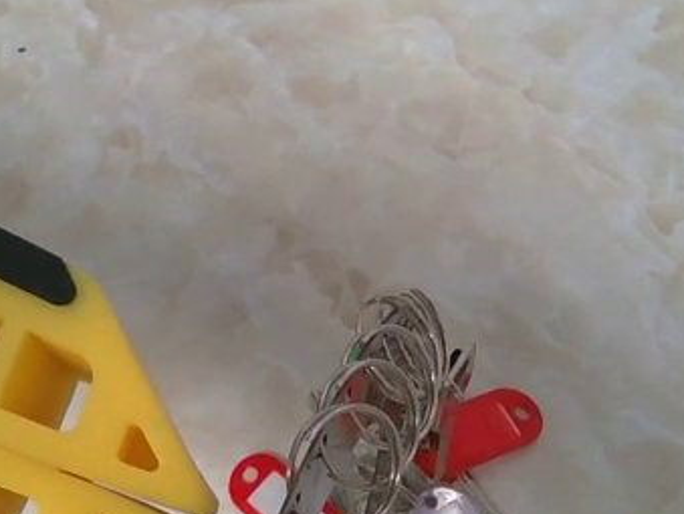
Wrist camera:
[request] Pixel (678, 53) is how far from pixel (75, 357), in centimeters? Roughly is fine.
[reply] I'd say 32 cm.
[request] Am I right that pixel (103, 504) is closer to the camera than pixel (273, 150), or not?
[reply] yep
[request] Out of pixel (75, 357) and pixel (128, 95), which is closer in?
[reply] Looks like pixel (75, 357).
